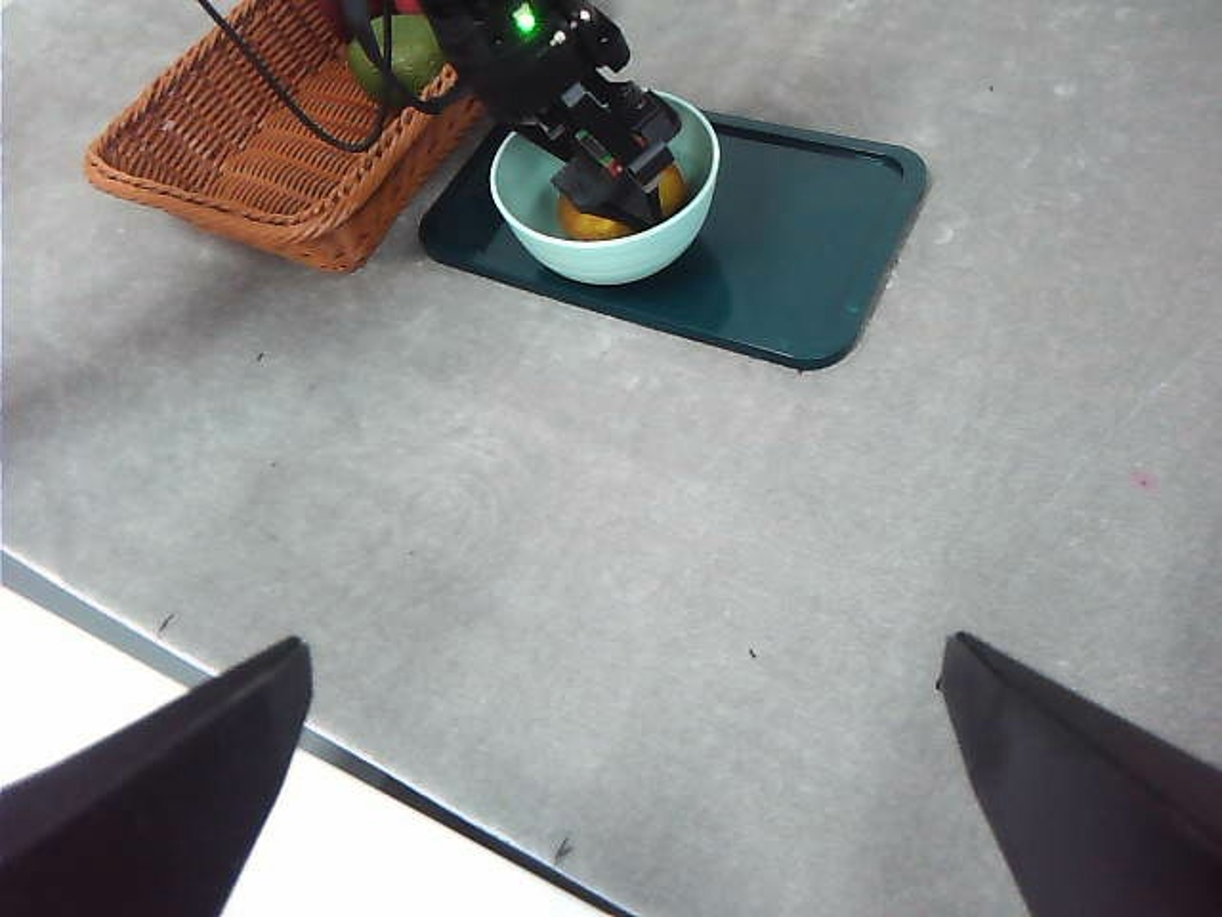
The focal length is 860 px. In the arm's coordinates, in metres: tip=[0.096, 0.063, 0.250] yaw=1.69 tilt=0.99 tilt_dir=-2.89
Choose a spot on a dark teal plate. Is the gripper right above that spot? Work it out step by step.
Dark teal plate: pixel (804, 251)
Where the gripper would land: (747, 901)
Offset right in the image: about 0.057 m
Offset up in the image: about 0.313 m
Image right, in the arm's axes = (cos(yaw), sin(yaw)) = (cos(1.69), sin(1.69)) = (-0.119, 0.993)
Image up, in the arm's axes = (-sin(yaw), cos(yaw)) = (-0.993, -0.119)
Move = offset right * image right + offset up * image up = 0.057 * (-0.119, 0.993) + 0.313 * (-0.993, -0.119) = (-0.318, 0.019) m
Goal = tip + move = (0.096, 0.063) + (-0.318, 0.019) = (-0.222, 0.082) m
Length of the move = sqrt((-0.318)^2 + 0.019^2) = 0.319 m
Lined up (within 0.02 m)? 0.319 >= 0.02, so no
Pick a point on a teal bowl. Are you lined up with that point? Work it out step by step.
Teal bowl: pixel (571, 251)
Where the gripper would land: (747, 901)
Offset right in the image: about -0.059 m
Offset up in the image: about 0.277 m
Image right, in the arm's axes = (cos(yaw), sin(yaw)) = (cos(1.69), sin(1.69)) = (-0.119, 0.993)
Image up, in the arm's axes = (-sin(yaw), cos(yaw)) = (-0.993, -0.119)
Move = offset right * image right + offset up * image up = -0.059 * (-0.119, 0.993) + 0.277 * (-0.993, -0.119) = (-0.268, -0.092) m
Goal = tip + move = (0.096, 0.063) + (-0.268, -0.092) = (-0.172, -0.029) m
Length of the move = sqrt((-0.268)^2 + (-0.092)^2) = 0.283 m
Lined up (within 0.02 m)? 0.283 >= 0.02, so no
